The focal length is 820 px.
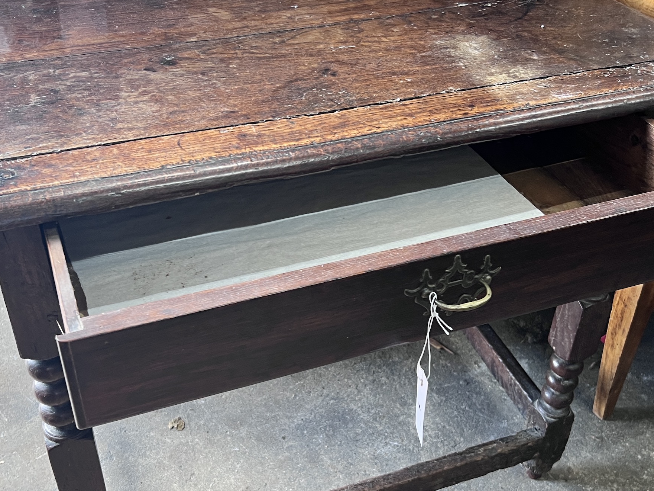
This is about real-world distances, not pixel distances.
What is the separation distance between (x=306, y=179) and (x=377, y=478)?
518mm

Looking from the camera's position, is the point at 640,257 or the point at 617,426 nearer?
the point at 640,257

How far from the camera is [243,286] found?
855 mm

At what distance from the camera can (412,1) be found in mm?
1390

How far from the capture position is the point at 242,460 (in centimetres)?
161

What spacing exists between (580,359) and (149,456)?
33.5 inches

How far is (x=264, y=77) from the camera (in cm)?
115

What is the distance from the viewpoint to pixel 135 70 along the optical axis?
3.80 feet

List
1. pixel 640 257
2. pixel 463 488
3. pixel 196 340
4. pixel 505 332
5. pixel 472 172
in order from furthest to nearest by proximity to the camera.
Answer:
pixel 505 332
pixel 463 488
pixel 472 172
pixel 640 257
pixel 196 340

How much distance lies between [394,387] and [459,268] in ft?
2.98

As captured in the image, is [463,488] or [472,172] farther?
[463,488]

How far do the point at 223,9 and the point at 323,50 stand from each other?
226 mm

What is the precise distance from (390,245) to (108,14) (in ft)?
2.03

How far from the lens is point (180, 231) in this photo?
1098mm

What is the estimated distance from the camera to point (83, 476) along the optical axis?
1.12m

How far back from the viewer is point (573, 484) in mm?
1563

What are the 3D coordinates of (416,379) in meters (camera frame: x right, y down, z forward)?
(0.20, 0.30, 1.83)

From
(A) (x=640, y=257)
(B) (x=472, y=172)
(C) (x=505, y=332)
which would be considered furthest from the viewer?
(C) (x=505, y=332)

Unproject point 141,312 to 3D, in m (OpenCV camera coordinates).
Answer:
(-0.19, 0.07, 0.81)

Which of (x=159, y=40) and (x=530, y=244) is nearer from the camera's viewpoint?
(x=530, y=244)

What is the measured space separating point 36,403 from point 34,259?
2.73ft

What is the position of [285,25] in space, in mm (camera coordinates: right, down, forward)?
(-65, -344, 1303)

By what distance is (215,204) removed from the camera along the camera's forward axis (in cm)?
116
